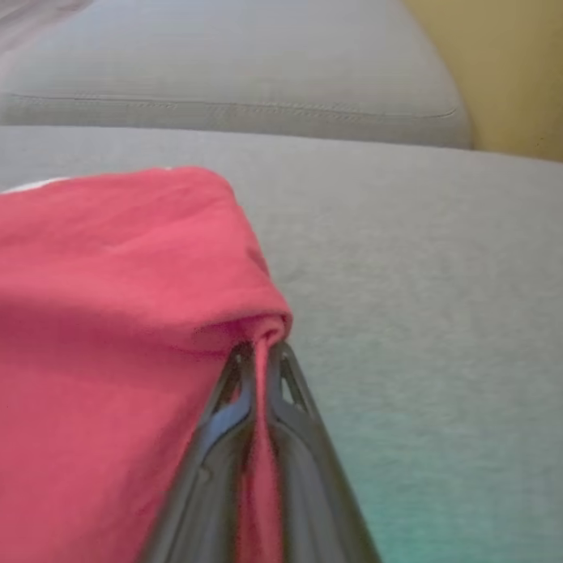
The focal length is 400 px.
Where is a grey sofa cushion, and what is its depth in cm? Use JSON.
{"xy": [318, 68], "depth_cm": 43.9}
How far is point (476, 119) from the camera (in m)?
0.472
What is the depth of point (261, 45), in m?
0.468
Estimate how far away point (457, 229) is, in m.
0.214
